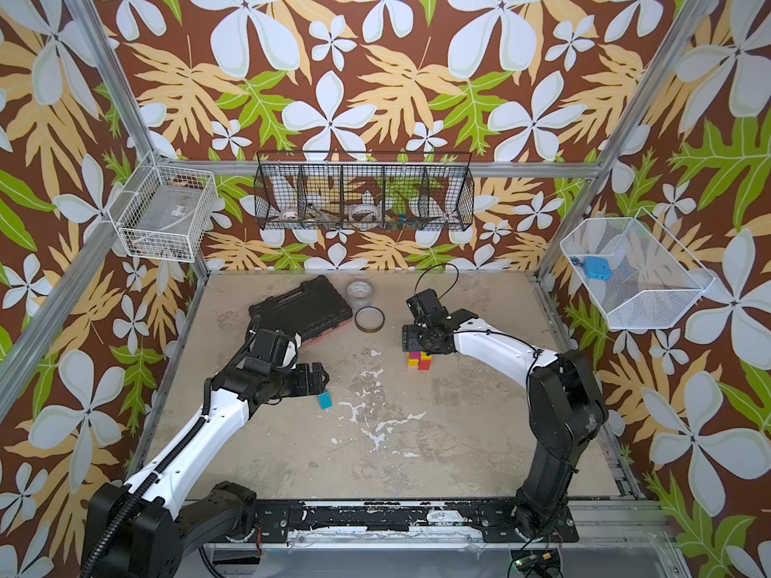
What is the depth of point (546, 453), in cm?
54.9
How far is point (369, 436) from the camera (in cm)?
87.6
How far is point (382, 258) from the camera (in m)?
1.224
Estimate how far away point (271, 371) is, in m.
0.627
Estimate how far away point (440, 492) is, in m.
0.800
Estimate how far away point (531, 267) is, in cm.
125.8
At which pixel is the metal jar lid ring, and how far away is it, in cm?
(366, 316), 110.5 cm
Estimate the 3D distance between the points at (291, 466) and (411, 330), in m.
0.432
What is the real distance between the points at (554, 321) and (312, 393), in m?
0.855
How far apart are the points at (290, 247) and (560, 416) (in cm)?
93.8
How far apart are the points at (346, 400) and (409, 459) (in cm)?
21.5
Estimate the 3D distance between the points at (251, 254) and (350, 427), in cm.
67.1
